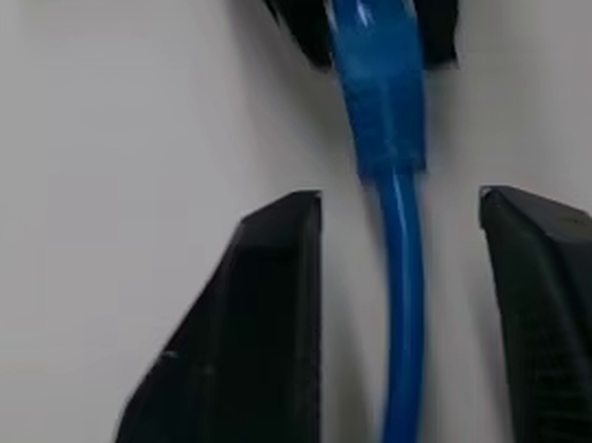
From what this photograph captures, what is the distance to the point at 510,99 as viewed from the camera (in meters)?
0.151

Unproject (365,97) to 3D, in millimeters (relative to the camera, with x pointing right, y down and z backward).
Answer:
(10, -18, -120)

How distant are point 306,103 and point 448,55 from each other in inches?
1.18

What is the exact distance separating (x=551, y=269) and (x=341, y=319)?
61 mm

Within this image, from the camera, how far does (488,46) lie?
155 millimetres

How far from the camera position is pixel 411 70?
0.392ft

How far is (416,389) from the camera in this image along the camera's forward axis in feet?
0.344

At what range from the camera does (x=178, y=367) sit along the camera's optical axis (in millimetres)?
73

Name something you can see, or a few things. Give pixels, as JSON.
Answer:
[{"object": "blue ethernet cable", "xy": [405, 273]}]

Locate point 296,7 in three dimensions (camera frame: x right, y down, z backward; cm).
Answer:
(0.0, -3.1, -12.2)

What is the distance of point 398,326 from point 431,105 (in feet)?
0.176

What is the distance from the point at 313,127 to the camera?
14.8cm

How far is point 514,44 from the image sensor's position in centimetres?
15.5

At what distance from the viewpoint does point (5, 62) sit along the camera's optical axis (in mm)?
155
